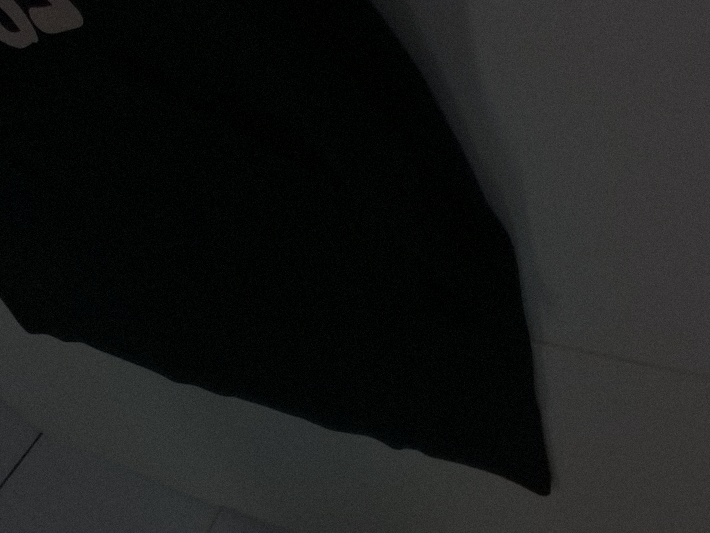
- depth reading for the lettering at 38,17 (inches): 12.3
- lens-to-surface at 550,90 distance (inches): 8.9
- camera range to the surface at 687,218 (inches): 9.5
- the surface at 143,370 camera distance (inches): 25.1
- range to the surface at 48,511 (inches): 39.4
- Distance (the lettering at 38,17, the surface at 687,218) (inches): 11.4
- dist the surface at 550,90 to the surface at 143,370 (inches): 20.3
